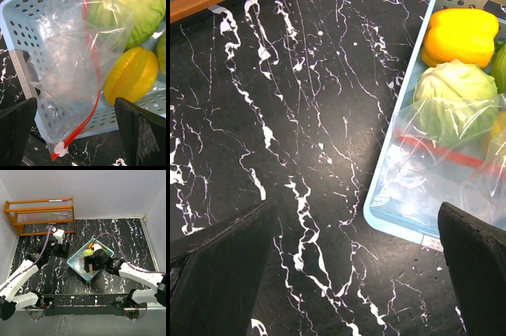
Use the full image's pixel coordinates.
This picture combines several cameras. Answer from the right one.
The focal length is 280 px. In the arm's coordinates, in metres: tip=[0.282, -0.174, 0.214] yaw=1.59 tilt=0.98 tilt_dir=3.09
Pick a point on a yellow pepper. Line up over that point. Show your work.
Yellow pepper: at (460, 35)
Where the gripper would land: (341, 201)
Error right in the picture ≈ 0.131 m
Error up in the picture ≈ 0.189 m
Picture right, in the arm's axes = (cos(yaw), sin(yaw)) = (cos(1.59), sin(1.59)) = (-0.019, 1.000)
Picture up, in the arm's axes = (-sin(yaw), cos(yaw)) = (-1.000, -0.019)
Move = error right · picture right + error up · picture up = 0.131 · (-0.019, 1.000) + 0.189 · (-1.000, -0.019) = (-0.191, 0.127) m
Target = tip + move = (0.282, -0.174) + (-0.191, 0.127) = (0.091, -0.047) m
Distance to move = √((-0.191)² + 0.127²) = 0.229 m
Lined up to begin with (within 0.02 m)? 0.229 ≥ 0.02, so no
